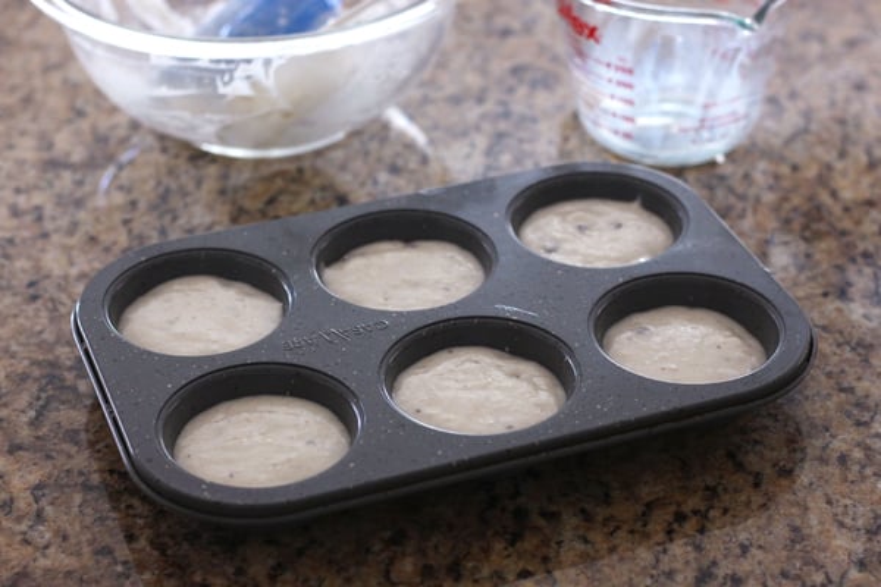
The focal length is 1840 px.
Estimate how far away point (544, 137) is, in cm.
89.8
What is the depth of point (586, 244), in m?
0.783
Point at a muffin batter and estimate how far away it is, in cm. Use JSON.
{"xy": [262, 442], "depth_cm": 67.2}
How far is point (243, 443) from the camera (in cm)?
67.1
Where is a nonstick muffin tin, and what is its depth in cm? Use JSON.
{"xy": [395, 339], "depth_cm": 69.8}
